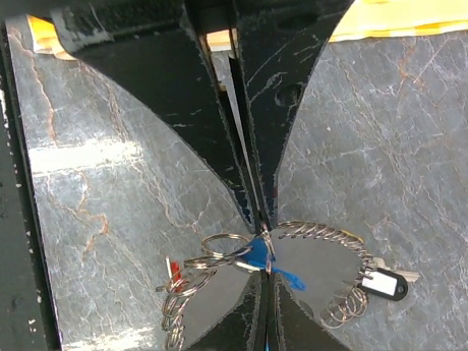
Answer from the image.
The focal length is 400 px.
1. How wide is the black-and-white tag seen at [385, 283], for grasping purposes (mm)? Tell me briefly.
To fit around the black-and-white tag seen at [385, 283], the fingers should spread 21 mm.
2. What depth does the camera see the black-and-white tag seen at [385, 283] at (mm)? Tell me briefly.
The z-distance from the camera to the black-and-white tag seen at [385, 283] is 315 mm.
